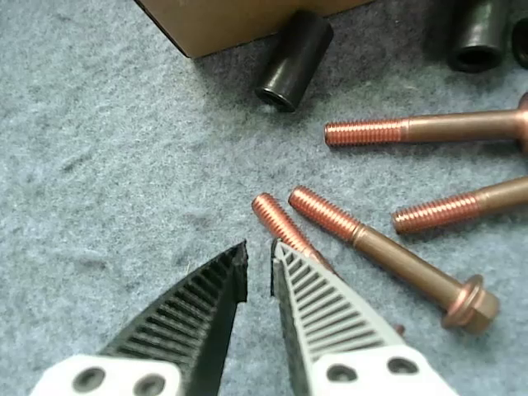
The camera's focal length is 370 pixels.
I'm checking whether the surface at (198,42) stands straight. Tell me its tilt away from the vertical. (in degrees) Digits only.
3

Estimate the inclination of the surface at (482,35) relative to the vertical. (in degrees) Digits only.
83

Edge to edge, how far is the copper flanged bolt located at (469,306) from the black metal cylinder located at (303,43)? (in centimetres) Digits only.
2.9

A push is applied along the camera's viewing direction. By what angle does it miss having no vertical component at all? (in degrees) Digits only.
74

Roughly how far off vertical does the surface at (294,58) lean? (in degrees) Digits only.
84

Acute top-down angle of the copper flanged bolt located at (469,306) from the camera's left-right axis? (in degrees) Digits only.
29

